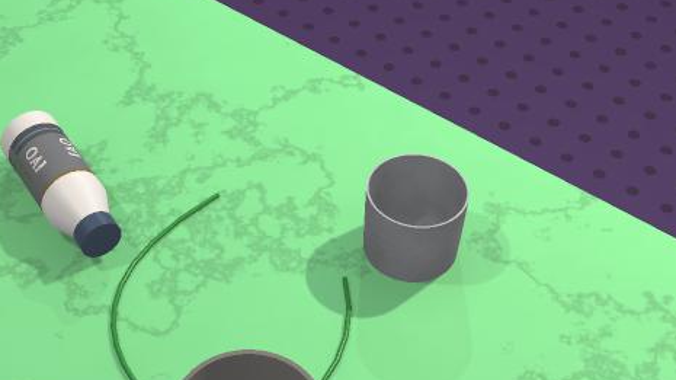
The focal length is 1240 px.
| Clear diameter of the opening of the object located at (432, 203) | 2.6 inches |
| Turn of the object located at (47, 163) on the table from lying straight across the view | 56 deg |
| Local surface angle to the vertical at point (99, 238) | 0 deg |
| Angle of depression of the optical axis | 46 deg |
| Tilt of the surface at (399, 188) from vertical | 2 deg |
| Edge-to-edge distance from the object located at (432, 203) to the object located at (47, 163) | 6.5 inches |
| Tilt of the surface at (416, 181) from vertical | 1 deg |
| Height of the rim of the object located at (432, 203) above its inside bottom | 2.1 inches |
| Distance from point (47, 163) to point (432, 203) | 10.7 inches |
